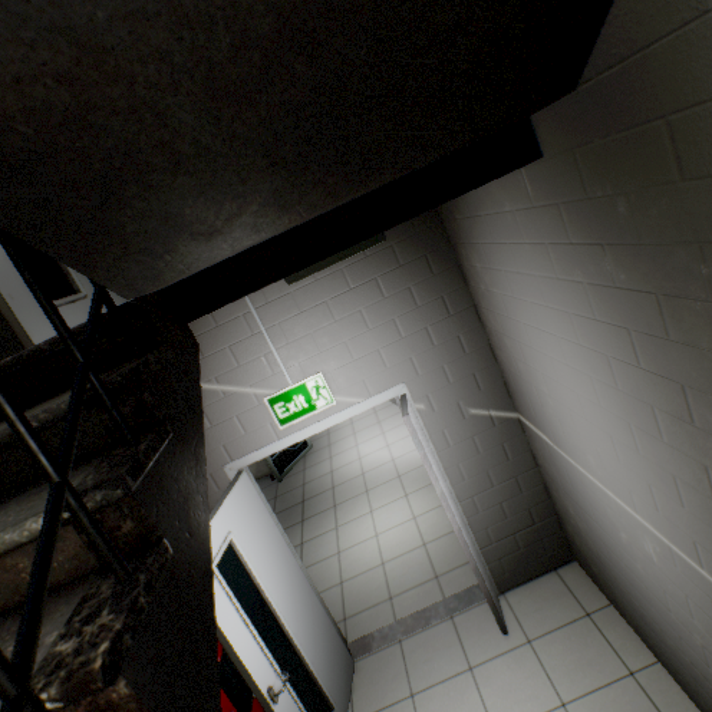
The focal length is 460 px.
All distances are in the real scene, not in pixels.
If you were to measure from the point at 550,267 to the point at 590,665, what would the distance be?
296 centimetres

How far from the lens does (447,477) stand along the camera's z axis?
12.4ft

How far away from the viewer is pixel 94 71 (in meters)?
0.75

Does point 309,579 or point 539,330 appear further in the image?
point 309,579

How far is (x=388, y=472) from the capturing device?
22.1 ft

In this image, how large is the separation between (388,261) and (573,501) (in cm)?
219

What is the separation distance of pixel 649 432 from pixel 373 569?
391 centimetres

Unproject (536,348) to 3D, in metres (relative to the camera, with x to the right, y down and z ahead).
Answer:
(1.04, -0.05, 2.67)

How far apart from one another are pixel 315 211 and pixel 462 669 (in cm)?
380

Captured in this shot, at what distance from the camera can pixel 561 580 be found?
13.1 feet

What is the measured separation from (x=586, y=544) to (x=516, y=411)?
111 cm

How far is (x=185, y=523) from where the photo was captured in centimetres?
117

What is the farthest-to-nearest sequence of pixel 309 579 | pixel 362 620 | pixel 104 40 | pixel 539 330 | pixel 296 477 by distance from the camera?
1. pixel 296 477
2. pixel 362 620
3. pixel 309 579
4. pixel 539 330
5. pixel 104 40

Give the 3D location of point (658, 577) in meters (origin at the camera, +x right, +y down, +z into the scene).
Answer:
(1.61, 1.18, 2.50)

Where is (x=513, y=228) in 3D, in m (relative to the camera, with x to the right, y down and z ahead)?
(0.77, -0.62, 2.23)

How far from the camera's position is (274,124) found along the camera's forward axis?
3.32 feet

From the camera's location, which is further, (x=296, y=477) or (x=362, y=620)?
(x=296, y=477)

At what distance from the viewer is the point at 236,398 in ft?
11.4

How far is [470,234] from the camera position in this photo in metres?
2.86

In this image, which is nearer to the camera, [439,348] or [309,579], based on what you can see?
[439,348]

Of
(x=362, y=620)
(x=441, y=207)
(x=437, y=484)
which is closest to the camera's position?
(x=441, y=207)

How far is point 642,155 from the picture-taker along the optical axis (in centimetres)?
124

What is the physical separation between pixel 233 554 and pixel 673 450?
2659 millimetres
